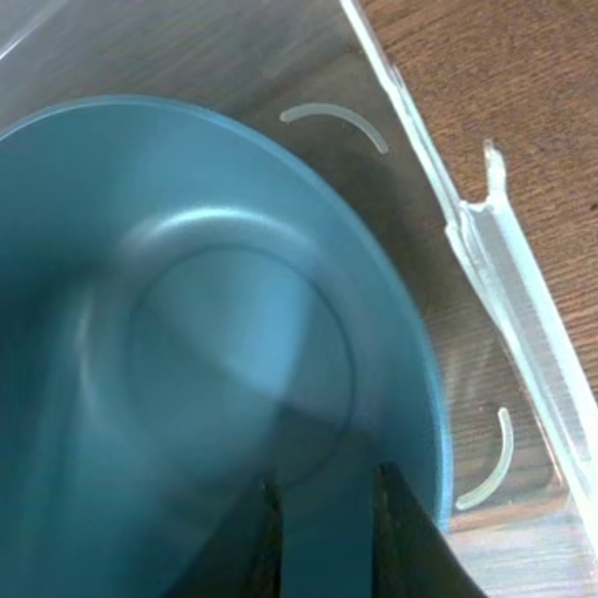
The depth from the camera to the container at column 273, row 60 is 18.5 centimetres.
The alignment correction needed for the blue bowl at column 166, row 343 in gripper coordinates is 5.3 centimetres to the left and 2.6 centimetres down.
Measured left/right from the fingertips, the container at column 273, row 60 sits 1.4 centimetres to the left.
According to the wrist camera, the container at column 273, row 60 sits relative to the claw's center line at 6.8 centimetres up.
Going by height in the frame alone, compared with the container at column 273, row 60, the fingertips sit lower.
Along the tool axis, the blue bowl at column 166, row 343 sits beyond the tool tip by 10.1 centimetres.
